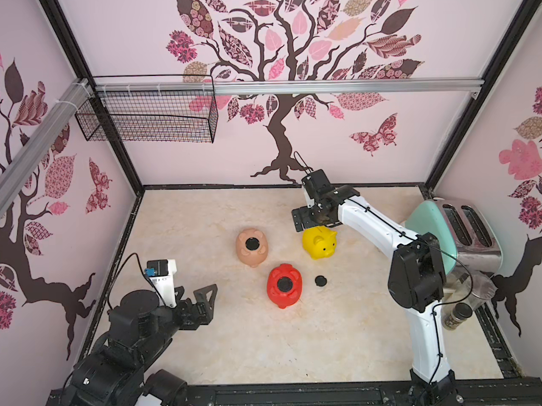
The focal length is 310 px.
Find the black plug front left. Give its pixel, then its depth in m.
(252, 243), 0.951 m
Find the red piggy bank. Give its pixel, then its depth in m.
(284, 284), 0.866 m
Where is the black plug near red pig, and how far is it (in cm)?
(284, 284), 86.6 cm
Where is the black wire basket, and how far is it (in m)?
(183, 118), 0.825 m
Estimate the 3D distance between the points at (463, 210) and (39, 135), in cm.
115.7
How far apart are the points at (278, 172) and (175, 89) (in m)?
0.49
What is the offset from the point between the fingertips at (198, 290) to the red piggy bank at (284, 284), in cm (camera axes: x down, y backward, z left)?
2.6, -18.3, -19.6
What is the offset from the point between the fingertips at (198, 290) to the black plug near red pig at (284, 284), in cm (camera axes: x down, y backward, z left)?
2.6, -18.3, -19.6
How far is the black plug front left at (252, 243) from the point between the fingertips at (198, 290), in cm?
29.7
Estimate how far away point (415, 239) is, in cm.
57.9
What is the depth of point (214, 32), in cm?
84.2
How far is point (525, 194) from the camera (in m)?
0.82
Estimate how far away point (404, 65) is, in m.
0.93
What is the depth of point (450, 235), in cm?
85.6
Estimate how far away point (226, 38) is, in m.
0.85
